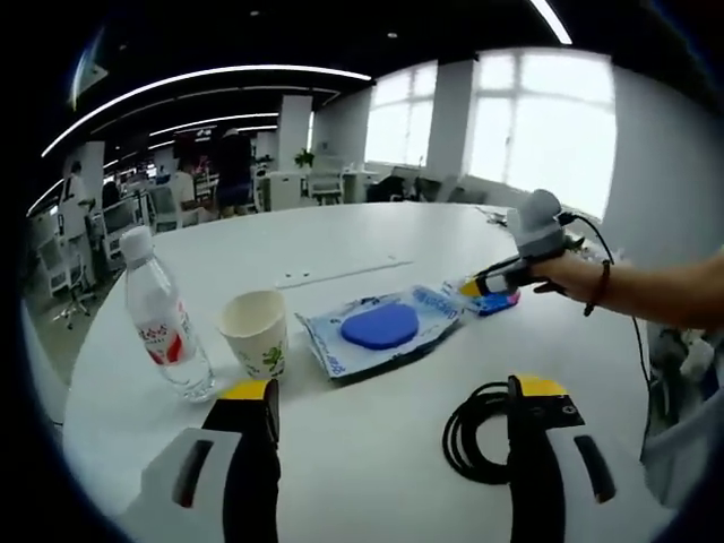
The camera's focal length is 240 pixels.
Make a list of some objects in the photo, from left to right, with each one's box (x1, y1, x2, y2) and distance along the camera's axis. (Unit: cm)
- paper cup: [217, 291, 288, 379]; 22.0 cm
- office chair: [243, 175, 264, 214]; 251.9 cm
- office chair: [253, 167, 270, 213]; 261.5 cm
- green potted plant: [294, 148, 314, 170]; 299.6 cm
- blue white plastic packet: [295, 285, 462, 378]; 34.1 cm
- office chair: [307, 171, 343, 206]; 301.3 cm
- blue oval object: [341, 303, 419, 351]; 30.4 cm
- office chair: [365, 175, 406, 202]; 255.4 cm
- blue white plastic packet: [441, 279, 520, 316]; 37.3 cm
- coiled black cable: [442, 381, 510, 484]; 16.9 cm

